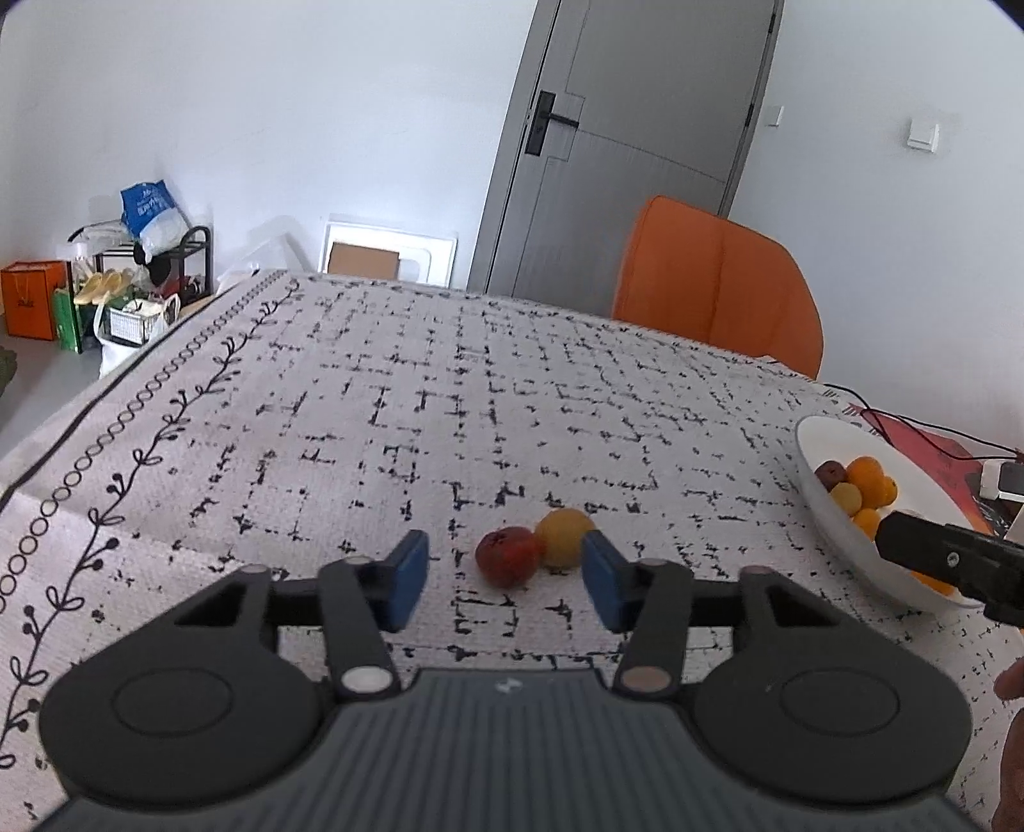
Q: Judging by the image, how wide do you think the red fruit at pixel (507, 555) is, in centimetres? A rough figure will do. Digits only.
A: 3
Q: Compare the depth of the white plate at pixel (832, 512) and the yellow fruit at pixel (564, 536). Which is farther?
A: white plate
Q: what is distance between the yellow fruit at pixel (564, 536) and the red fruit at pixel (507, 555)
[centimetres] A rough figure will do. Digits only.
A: 3
